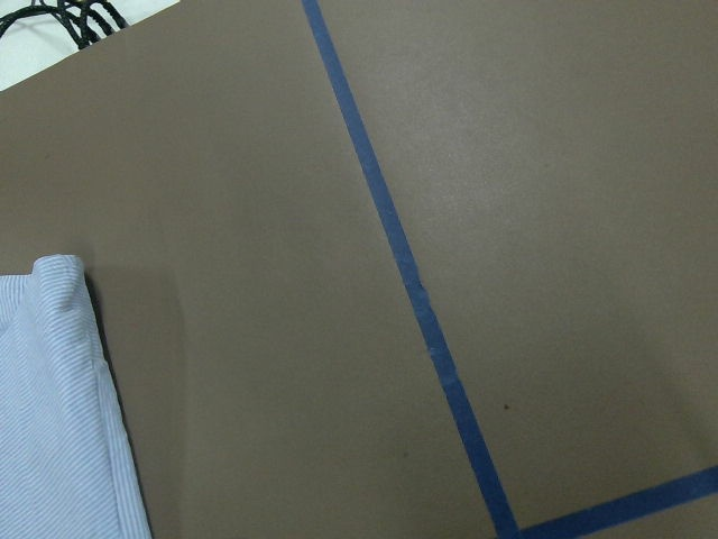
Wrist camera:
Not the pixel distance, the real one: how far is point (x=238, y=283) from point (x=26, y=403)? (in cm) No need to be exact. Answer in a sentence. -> Between point (x=238, y=283) and point (x=26, y=403), the distance is 15 centimetres.
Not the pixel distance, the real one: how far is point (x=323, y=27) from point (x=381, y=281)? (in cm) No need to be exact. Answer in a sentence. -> Between point (x=323, y=27) and point (x=381, y=281), the distance is 18 centimetres.
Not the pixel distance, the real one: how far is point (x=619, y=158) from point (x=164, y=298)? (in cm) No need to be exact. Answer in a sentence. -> Between point (x=619, y=158) and point (x=164, y=298), the distance is 27 centimetres.
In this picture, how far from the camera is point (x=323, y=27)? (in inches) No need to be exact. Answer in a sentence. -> The depth of point (x=323, y=27) is 14 inches.
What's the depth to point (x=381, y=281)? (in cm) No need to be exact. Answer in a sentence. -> In camera coordinates, point (x=381, y=281) has a depth of 29 centimetres.
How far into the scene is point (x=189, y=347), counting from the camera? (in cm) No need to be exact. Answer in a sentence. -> The distance from the camera to point (x=189, y=347) is 30 centimetres.
